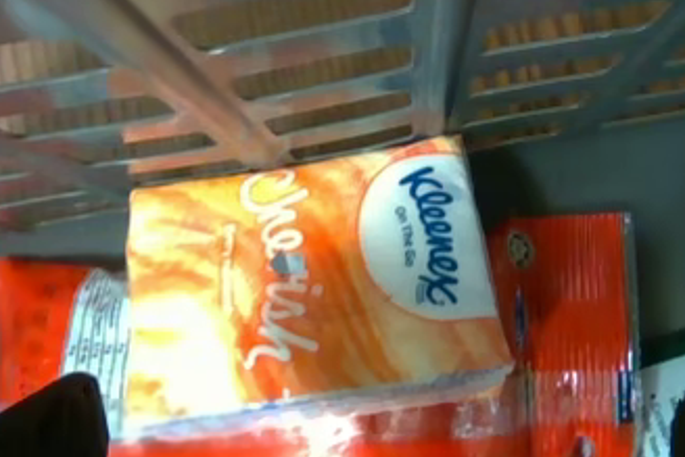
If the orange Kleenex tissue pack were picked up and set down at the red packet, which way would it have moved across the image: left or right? right
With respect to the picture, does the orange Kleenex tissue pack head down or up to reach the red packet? down
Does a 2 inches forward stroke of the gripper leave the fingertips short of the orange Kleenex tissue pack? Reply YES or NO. NO
